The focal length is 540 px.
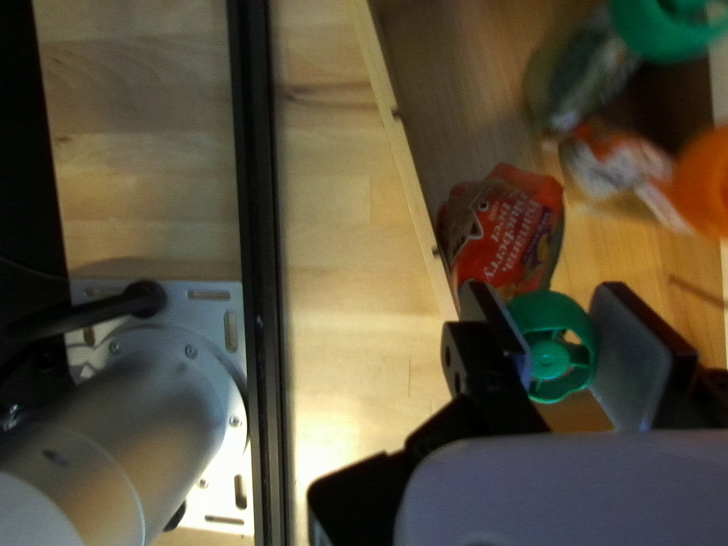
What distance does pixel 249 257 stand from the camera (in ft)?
1.05

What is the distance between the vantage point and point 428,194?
312 mm

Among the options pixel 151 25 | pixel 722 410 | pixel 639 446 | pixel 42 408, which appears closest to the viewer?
pixel 639 446

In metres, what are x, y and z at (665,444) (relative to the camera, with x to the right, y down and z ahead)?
(0.045, 0.026, 0.082)

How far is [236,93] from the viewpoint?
30.3 centimetres

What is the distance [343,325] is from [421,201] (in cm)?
13.2

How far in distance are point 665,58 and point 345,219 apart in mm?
203

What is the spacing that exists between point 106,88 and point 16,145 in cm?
44.1

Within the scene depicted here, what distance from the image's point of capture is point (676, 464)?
7.8 cm

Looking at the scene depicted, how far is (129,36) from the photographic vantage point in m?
0.32

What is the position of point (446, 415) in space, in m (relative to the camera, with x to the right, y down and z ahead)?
(0.018, 0.031, 0.115)

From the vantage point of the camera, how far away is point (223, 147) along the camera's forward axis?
1.082 feet

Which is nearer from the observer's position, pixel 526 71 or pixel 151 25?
pixel 526 71

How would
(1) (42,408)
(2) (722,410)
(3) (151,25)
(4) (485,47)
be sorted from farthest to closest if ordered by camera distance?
(3) (151,25) > (4) (485,47) > (1) (42,408) > (2) (722,410)

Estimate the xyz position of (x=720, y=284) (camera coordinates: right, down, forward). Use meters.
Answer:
(0.157, 0.005, 0.246)

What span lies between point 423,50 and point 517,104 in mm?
59

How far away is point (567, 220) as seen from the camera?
308 mm

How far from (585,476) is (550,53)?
0.877ft

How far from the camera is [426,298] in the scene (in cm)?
33.3

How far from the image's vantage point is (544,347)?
0.15m

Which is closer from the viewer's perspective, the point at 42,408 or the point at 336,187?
the point at 42,408

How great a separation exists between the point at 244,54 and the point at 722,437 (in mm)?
290
